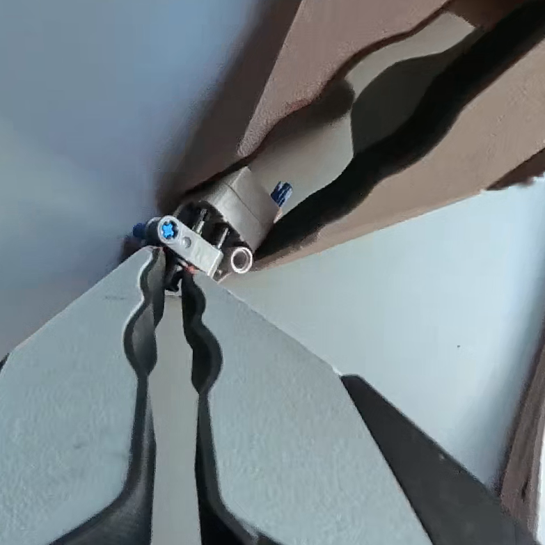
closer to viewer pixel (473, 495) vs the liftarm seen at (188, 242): Pixel (473, 495).
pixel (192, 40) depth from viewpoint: 17.5cm.
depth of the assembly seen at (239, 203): 15.5cm.
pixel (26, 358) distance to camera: 9.1cm.
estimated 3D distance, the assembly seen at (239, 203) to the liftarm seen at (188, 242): 1.8cm.
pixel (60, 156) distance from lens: 15.3cm.
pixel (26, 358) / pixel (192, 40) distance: 12.1cm.
